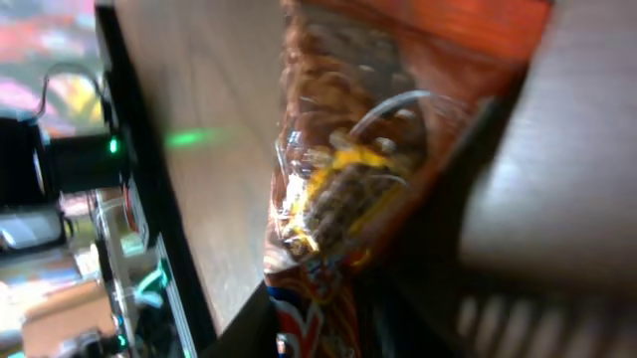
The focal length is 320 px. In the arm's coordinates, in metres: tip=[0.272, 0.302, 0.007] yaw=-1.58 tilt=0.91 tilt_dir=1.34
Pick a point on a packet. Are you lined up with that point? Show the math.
Packet: pixel (401, 66)
Going straight down, the gripper lands at: (366, 271)
Offset right in the picture ≈ 0.015 m
Offset up in the picture ≈ 0.064 m
Picture right, in the arm's axes = (cos(yaw), sin(yaw)) = (cos(-1.58), sin(-1.58)) = (-0.009, -1.000)
Picture up, in the arm's axes = (-sin(yaw), cos(yaw)) = (1.000, -0.009)
Move = offset right · picture right + offset up · picture up = 0.015 · (-0.009, -1.000) + 0.064 · (1.000, -0.009) = (0.064, -0.016) m
Target = tip + move = (0.272, 0.302) + (0.064, -0.016) = (0.336, 0.286) m
Length of the move = √(0.064² + (-0.016)²) = 0.066 m
Lined up (within 0.02 m)? 0.066 ≥ 0.02, so no
